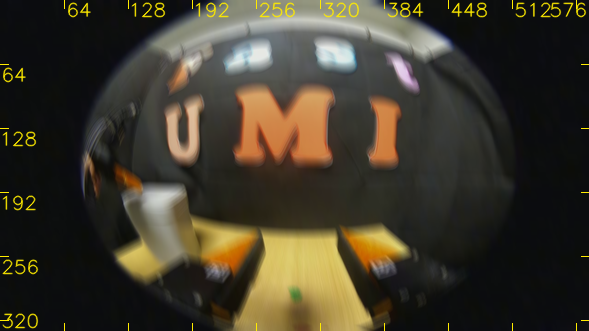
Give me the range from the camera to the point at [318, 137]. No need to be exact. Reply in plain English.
The camera sees the point at [318, 137] at a depth of 53 centimetres.
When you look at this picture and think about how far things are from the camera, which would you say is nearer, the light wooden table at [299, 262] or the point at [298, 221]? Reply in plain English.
The nearer to the camera, of the light wooden table at [299, 262] and the point at [298, 221], is the light wooden table at [299, 262].
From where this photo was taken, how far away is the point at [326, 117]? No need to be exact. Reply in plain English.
Along the camera's viewing axis, the point at [326, 117] is 52 centimetres out.
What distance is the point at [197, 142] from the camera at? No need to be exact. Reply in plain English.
Looking through the camera, the point at [197, 142] is about 55 centimetres away.
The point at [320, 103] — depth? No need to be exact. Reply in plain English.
The distance from the camera to the point at [320, 103] comes out to 50 centimetres.
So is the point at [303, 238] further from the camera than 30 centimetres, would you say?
yes
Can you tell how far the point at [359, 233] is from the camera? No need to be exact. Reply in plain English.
The scene depth at the point at [359, 233] is 63 centimetres.
